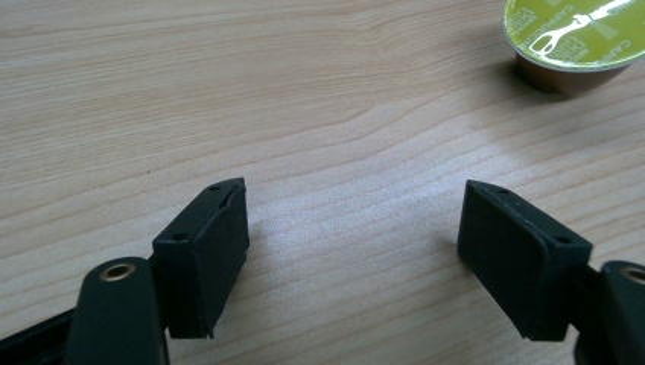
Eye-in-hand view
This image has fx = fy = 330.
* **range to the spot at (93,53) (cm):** 15.2
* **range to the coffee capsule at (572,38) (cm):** 11.7
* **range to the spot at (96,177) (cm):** 12.0
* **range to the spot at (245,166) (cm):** 12.2
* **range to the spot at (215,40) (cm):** 15.6
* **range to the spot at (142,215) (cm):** 11.2
